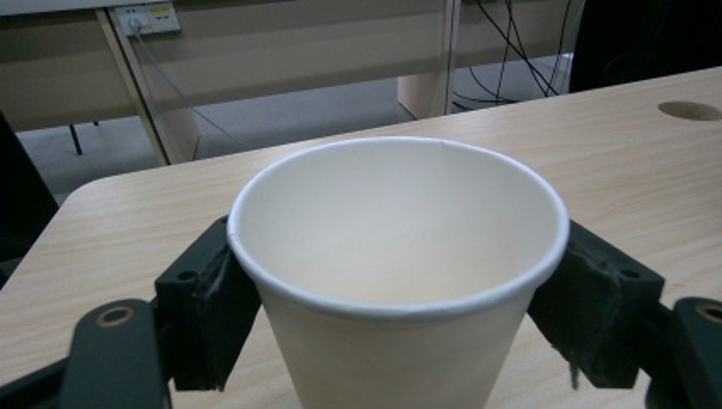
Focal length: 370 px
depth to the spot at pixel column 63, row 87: 124.0 centimetres
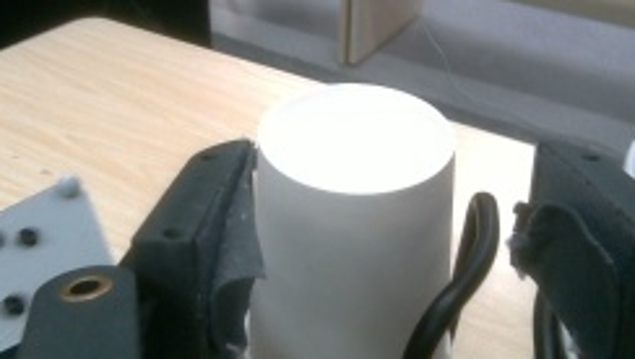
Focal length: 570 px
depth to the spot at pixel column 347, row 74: 182.8 centimetres
